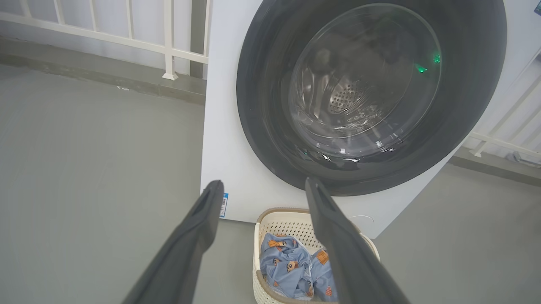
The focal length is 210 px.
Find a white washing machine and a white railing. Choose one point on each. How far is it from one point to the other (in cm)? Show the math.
White washing machine: pixel (352, 88), depth ~ 43.5 cm
White railing: pixel (170, 59), depth ~ 96.0 cm
Offset across the image ~ 69.5 cm
Depth offset = 96.0 - 43.5 = 52.5 cm
Straight-line distance = sqrt(offset across the image**2 + depth offset**2) = sqrt(69.5**2 + 52.5**2) = 87.1 cm
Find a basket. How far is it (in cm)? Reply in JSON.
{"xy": [282, 221], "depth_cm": 55.6}
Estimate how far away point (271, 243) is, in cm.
50.6
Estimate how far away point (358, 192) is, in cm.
50.4
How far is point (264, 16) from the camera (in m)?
0.29
